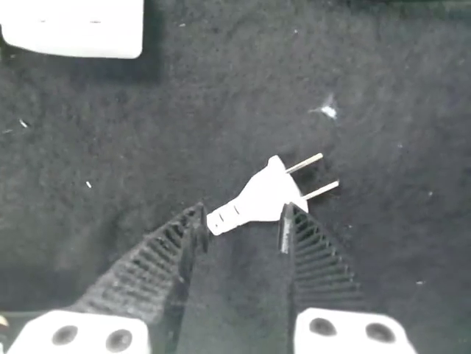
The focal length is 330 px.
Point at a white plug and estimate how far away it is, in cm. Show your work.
Location: (272, 188)
Endpoints: (262, 169), (277, 220)
Size in pixels = sqrt((277 - 262)^2 + (220 - 169)^2) = 53 px
Actual size ≈ 2.1 cm
Distance = focal length * actual size / size in pixels = 330 * 2.1 / 53 = 13.1 cm
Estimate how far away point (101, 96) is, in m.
0.139
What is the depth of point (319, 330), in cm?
7.7
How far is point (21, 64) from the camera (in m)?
0.143
